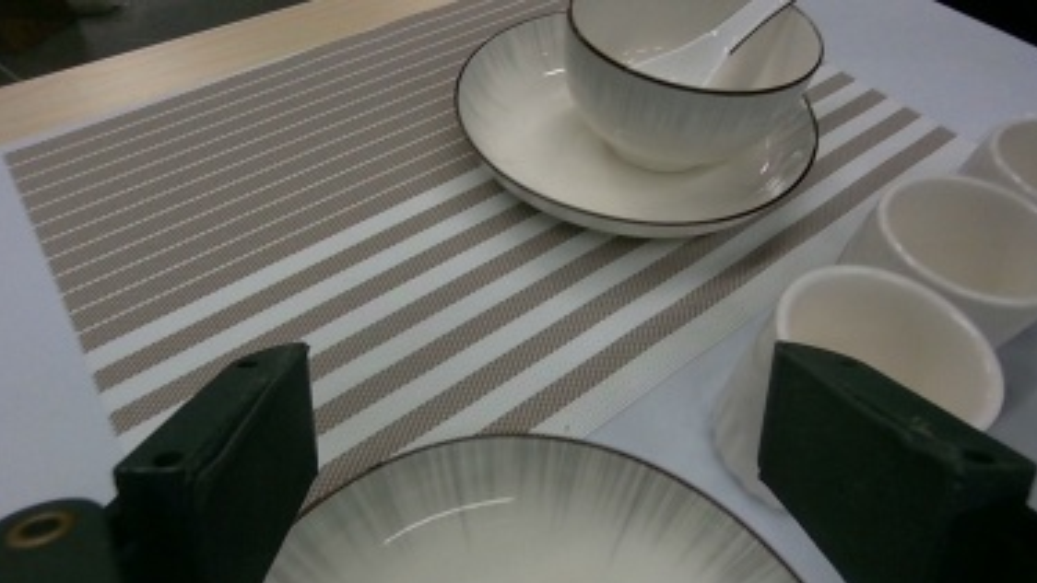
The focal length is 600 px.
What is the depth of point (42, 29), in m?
1.570
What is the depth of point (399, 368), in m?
0.246
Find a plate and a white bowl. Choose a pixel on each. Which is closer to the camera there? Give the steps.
Plate: at (551, 161), depth ≈ 31.4 cm
White bowl: at (673, 125), depth ≈ 25.3 cm
Comparison: 25.3 < 31.4
Closer to the camera: white bowl
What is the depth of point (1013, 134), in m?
0.243
